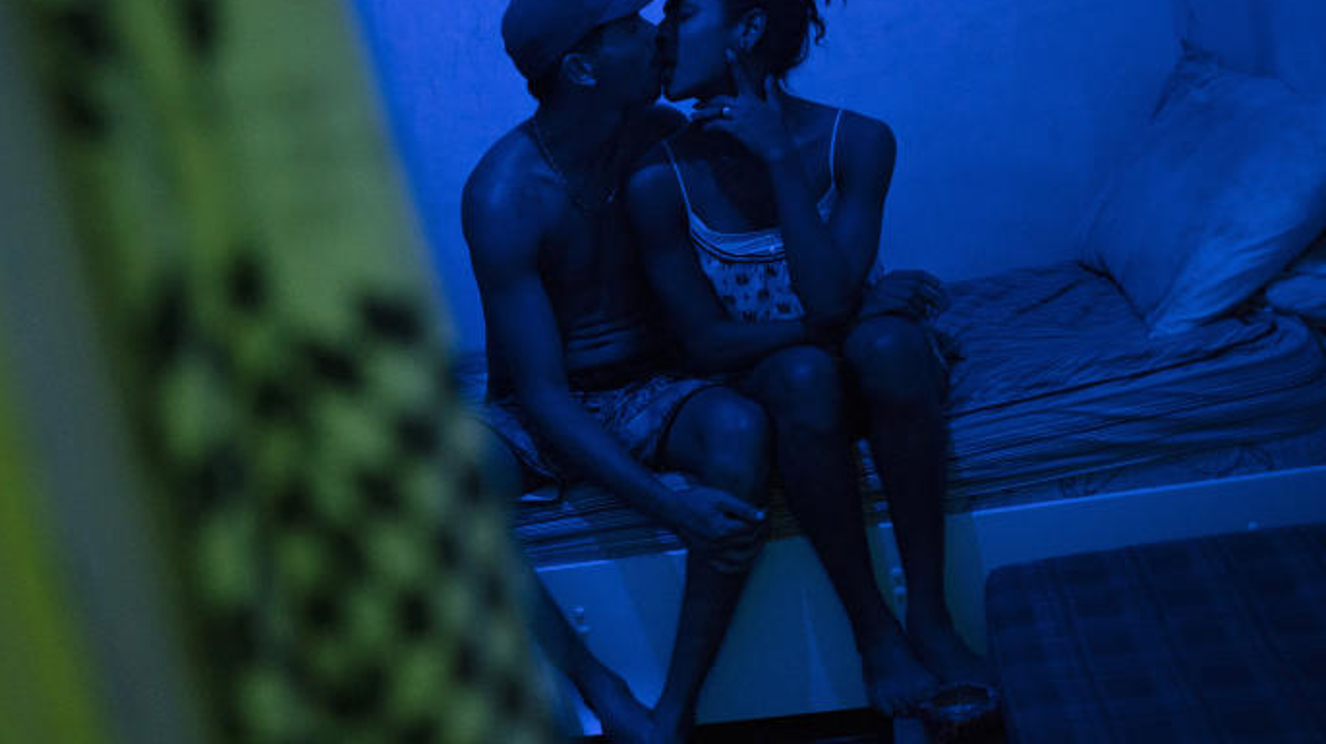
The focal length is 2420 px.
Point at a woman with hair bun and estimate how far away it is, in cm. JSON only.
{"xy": [803, 290], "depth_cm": 342.4}
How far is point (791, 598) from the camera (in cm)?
338.8
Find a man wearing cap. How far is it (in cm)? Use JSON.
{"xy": [609, 360], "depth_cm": 359.7}
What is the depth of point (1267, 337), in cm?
325.1
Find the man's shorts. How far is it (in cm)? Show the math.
Position in the image: (611, 410)
Endpoints: (503, 441), (723, 387)
Size in pixels = sqrt((723 - 503)**2 + (441 - 387)**2) = 227 px
Real size ~ 32.7 cm
Depth = focal length * real size / size in pixels = 2420 * 32.7 / 227 = 348.6 cm
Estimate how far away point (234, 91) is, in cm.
167.0
